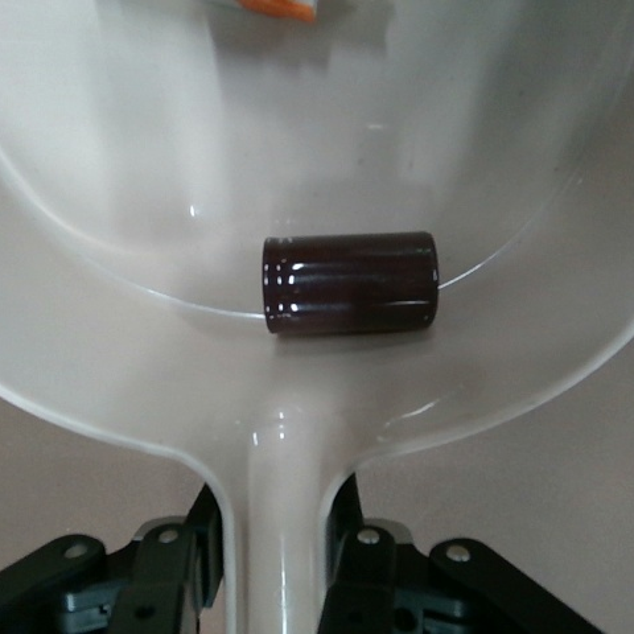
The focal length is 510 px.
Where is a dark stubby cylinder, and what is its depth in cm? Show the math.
Location: (349, 284)
Edge pixels: (262, 288), (439, 281)
Size in pixels = √((439 - 262)² + (288 - 281)²) = 177 px
Physical size ≈ 5.6 cm
Distance = focal length × physical size / size in pixels = 510 × 5.6 / 177 = 16.1 cm
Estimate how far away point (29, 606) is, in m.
0.094
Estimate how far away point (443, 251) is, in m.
0.174
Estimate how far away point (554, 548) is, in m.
0.219
